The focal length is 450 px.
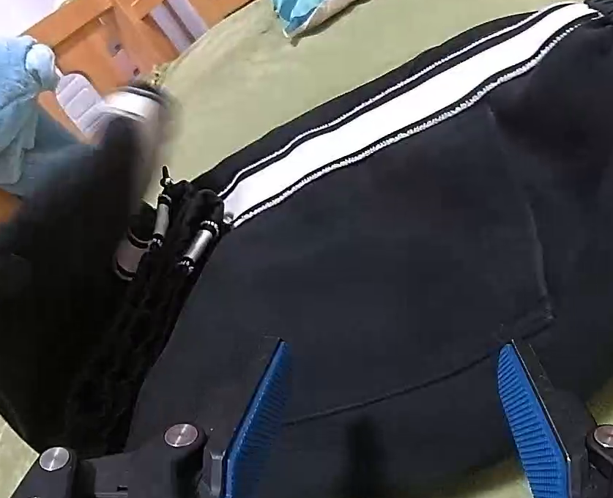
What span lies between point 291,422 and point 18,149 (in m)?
0.81

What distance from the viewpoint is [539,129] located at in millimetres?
171

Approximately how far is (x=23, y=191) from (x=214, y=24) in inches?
27.79

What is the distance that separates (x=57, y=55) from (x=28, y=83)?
1.247ft

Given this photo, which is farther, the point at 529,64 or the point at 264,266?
the point at 264,266

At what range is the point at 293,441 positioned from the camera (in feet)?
0.54

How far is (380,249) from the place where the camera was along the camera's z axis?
0.20m

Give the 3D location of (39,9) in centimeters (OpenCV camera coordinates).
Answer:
(-117.0, -95.1, 145.3)

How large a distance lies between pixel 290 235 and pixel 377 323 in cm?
9.5

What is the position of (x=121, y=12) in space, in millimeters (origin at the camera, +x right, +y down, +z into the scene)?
(-579, -677, 1130)

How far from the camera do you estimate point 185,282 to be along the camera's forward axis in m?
0.29

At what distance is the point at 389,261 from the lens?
19.6cm

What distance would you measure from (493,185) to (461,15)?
0.993ft

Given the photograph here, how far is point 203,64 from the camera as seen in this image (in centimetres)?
99.0

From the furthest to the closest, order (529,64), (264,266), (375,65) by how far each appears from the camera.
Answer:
(375,65) > (264,266) > (529,64)

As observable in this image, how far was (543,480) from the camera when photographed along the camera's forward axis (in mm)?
70

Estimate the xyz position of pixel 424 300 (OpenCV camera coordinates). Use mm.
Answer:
(46, 20, 171)

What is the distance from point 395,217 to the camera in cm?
21.1

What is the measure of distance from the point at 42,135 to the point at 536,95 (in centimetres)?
93.4

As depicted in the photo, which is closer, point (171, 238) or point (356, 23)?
point (171, 238)

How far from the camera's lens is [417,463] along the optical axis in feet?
0.43

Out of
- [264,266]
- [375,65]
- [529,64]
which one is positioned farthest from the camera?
[375,65]
